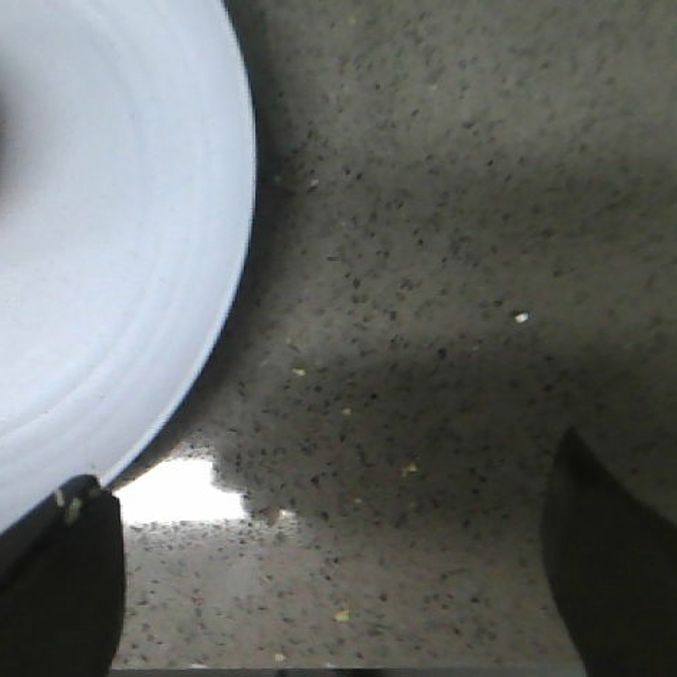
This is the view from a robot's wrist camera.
- By how much should the gripper move forward to bring its tips level with the plate at (x=75, y=329)? A rough figure will do.
- ~0.11 m
- Would the gripper have to move left or right to meet the plate at (x=75, y=329)?
- Left
